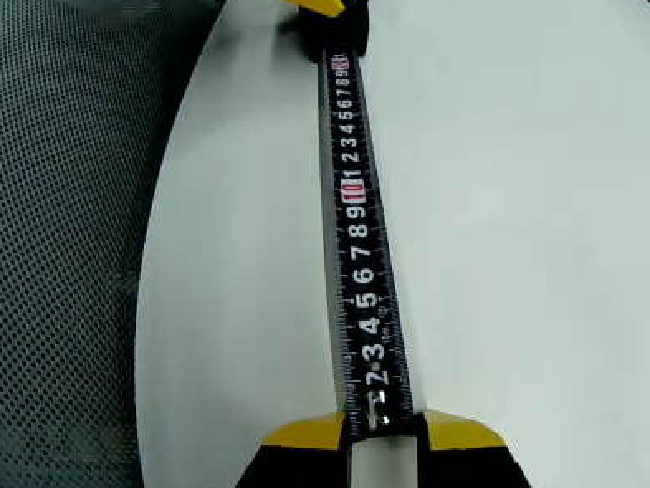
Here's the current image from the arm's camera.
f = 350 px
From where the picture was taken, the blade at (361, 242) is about 144 millimetres away.
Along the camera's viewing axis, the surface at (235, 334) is 148 millimetres out.
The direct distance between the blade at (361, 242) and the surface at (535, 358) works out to 88 millimetres.
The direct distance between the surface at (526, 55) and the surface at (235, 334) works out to 256 millimetres.
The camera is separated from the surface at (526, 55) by 195 millimetres.
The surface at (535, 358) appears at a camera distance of 120 millimetres.
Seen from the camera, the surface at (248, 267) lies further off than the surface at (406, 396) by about 46 millimetres.
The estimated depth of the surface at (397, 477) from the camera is 111 millimetres.
